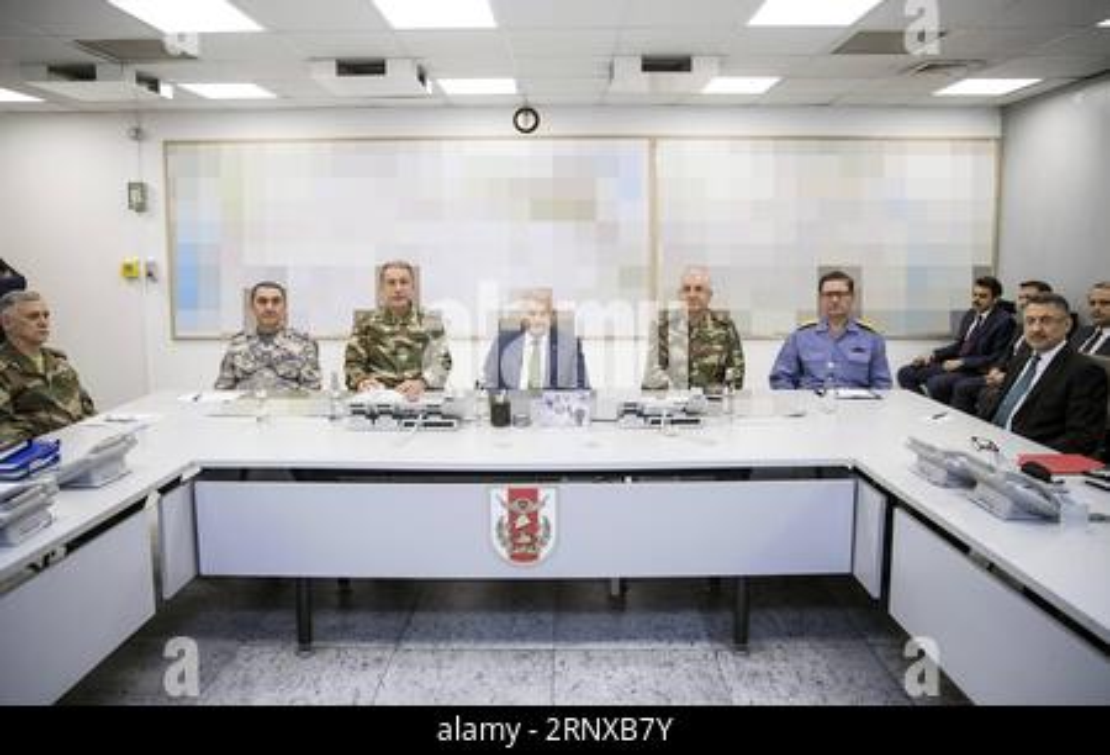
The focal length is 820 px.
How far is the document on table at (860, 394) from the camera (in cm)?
374.0
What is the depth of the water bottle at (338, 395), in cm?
331.8
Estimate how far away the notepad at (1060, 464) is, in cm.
247.0
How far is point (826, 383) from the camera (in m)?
3.740
